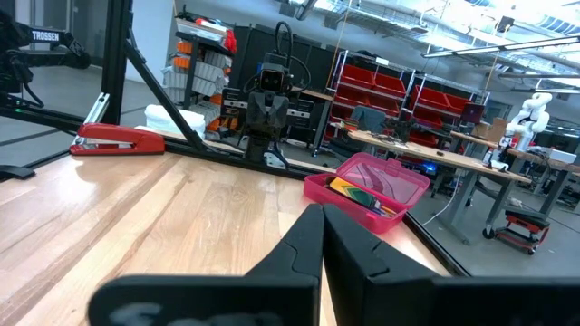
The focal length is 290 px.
Can you confirm whether the stapler seen at <103, 139> is wider than 0.1 m?
a. Yes
b. No
b
To place the pink plastic case seen at <397, 185> at the stapler seen at <103, 139>, which direction across the image would it travel, left or right?
a. left
b. right
a
